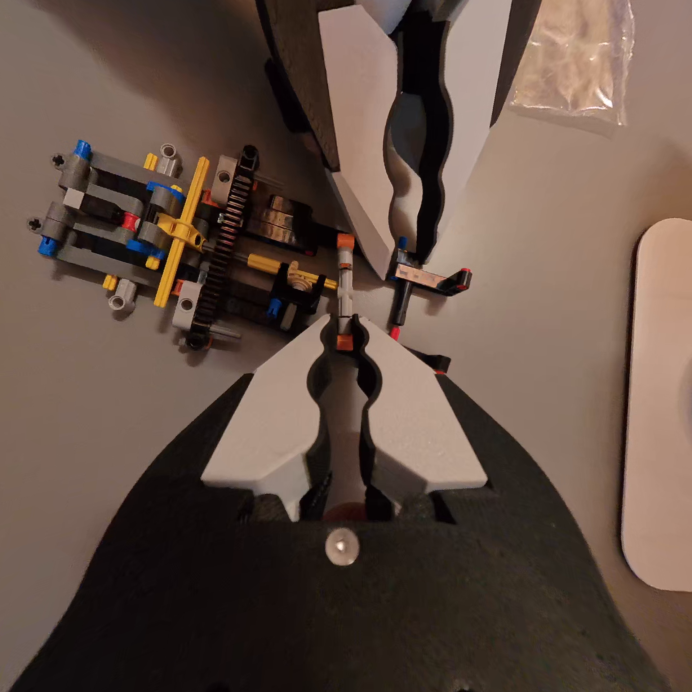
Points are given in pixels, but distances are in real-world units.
Please estimate how far point column 329, row 37 lies from point column 691, row 152. Answer in a sentence.
The distance from point column 329, row 37 to point column 691, row 152 is 26.5 cm.
Give me the direct distance from point column 247, row 340 to point column 328, row 34. Answer in a sentence.
Taking depth into account, point column 247, row 340 and point column 328, row 34 are 12.3 cm apart.
am i right that point column 247, row 340 is further from camera than point column 691, row 152
no
How far back from the lens is point column 328, row 34? Answer in a sentence.
The distance between the camera and point column 328, row 34 comes out to 8.6 cm.
What's the camera depth reading for point column 688, row 212? Answer in a sentence.
The distance between the camera and point column 688, row 212 comes out to 19.3 cm.
What distance separates point column 688, row 212 from point column 690, row 492? Reply in plain English.
Straight-line distance, point column 688, row 212 to point column 690, row 492: 18.0 cm.
